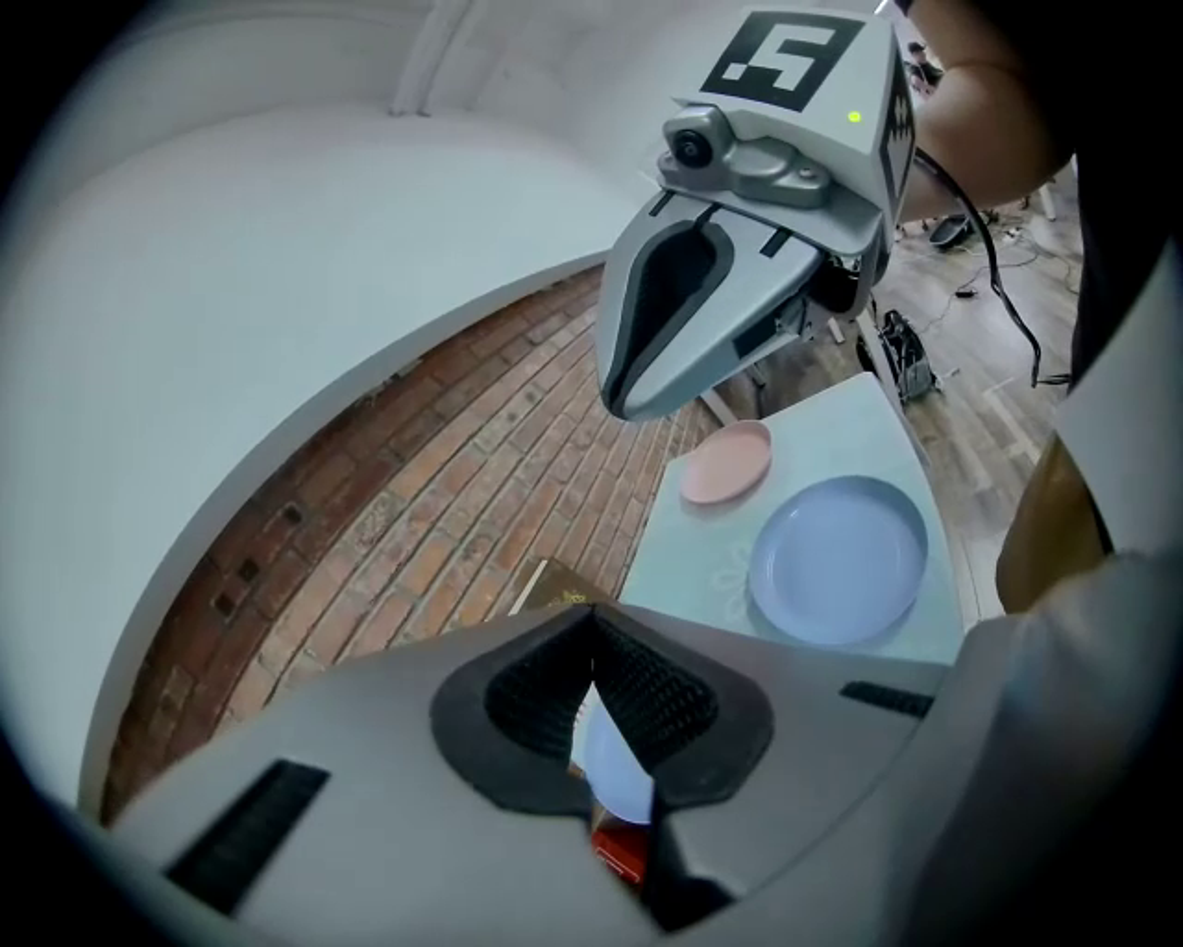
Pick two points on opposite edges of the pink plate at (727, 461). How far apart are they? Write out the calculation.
Real size ≈ 25.8 cm
Edge pixels: (681, 487), (772, 441)
Size in pixels = √((772 − 681)² + (487 − 441)²) = 102 px
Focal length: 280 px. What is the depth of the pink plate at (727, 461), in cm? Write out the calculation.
Distance = focal length × real size ÷ size in pixels = 280 × 25.8 ÷ 102 = 70.8 cm
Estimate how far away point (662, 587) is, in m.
0.581
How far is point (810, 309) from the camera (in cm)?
11.2
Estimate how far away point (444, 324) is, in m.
0.526
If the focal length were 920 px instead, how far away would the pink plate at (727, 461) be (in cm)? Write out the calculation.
Distance = focal length × real size ÷ size in pixels = 920 × 25.8 ÷ 102 = 232.7 cm
